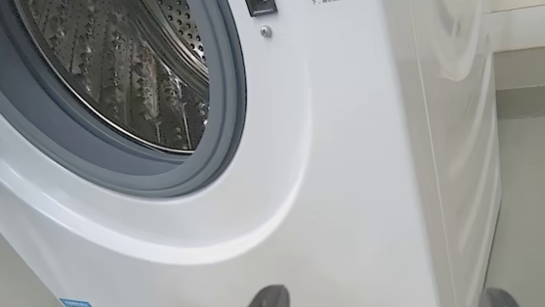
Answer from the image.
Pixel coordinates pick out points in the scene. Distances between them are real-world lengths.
[INFO] measured distance the point at (x=379, y=160) to the point at (x=137, y=238): 34.3 cm
[INFO] more distant: the point at (x=304, y=188) or the point at (x=106, y=254): the point at (x=106, y=254)
[INFO] the point at (x=48, y=5) camera distance: 62.0 cm
[INFO] the point at (x=527, y=180) camera depth: 80.3 cm
[INFO] depth at the point at (x=91, y=52): 65.6 cm
